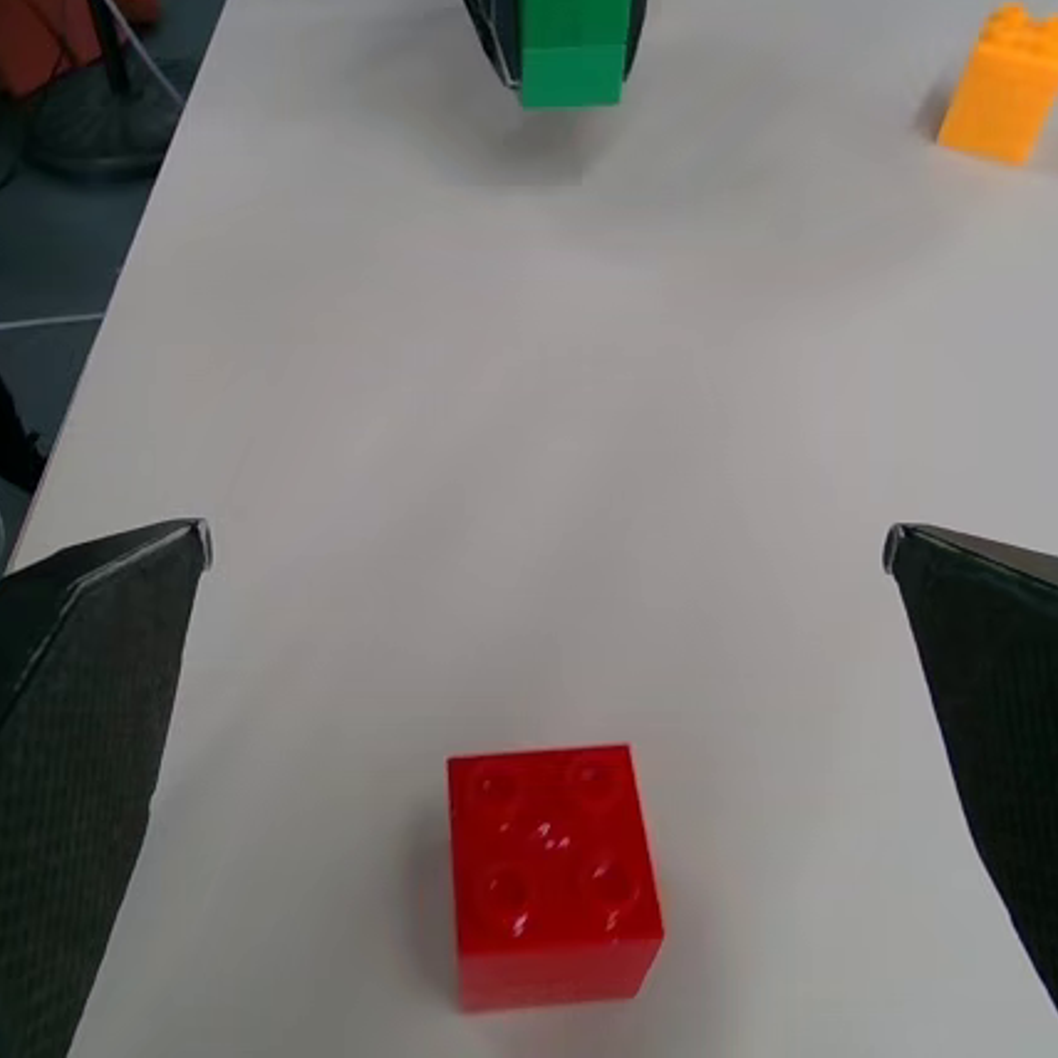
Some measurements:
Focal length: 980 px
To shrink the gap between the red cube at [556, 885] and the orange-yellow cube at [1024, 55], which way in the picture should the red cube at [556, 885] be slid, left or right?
Right.
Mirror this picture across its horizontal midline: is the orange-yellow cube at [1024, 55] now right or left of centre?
Right.
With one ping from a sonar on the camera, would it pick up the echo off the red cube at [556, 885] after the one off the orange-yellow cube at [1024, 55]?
No.
